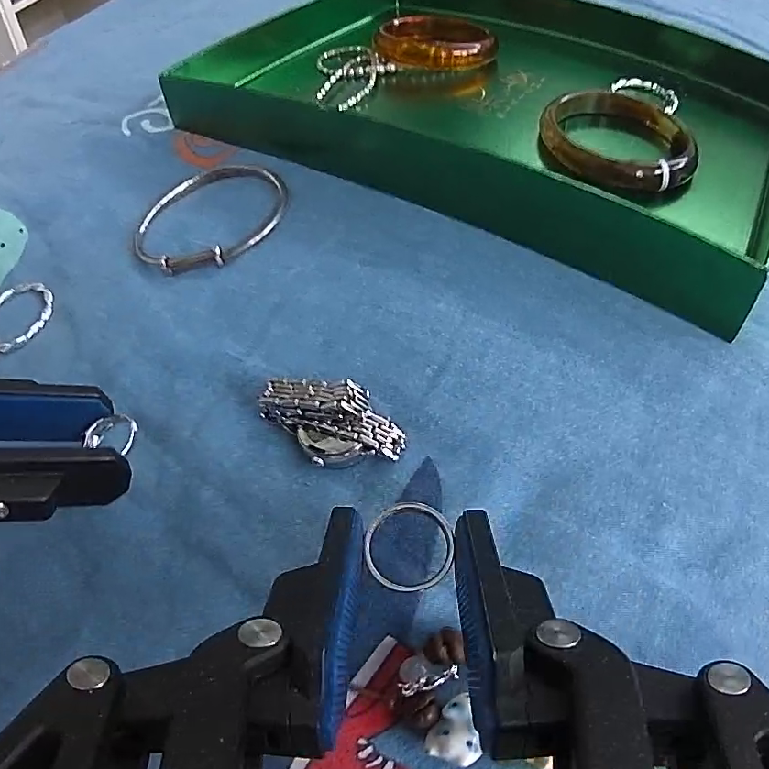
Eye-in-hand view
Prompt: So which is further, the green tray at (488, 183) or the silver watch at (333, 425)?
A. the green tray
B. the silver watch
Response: A.

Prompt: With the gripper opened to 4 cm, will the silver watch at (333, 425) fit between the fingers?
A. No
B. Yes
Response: B.

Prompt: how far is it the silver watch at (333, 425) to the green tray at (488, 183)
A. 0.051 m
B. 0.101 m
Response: B.

